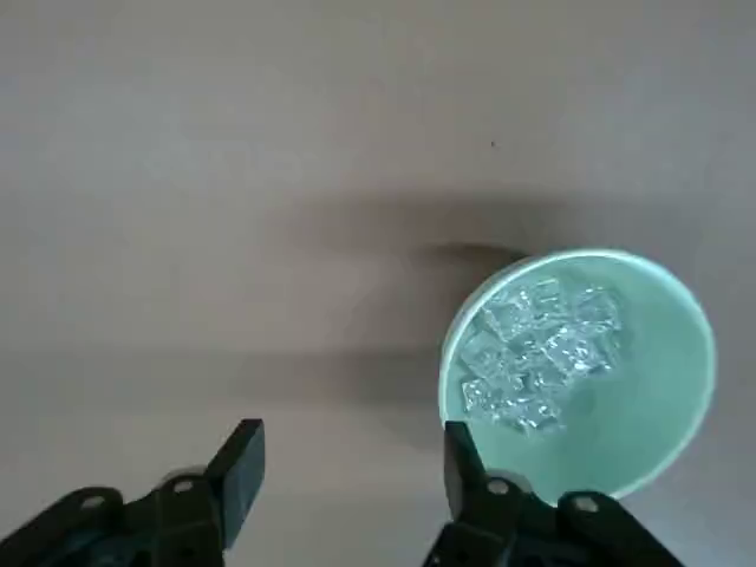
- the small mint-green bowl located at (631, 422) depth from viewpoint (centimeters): 23
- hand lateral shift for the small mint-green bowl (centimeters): right by 13
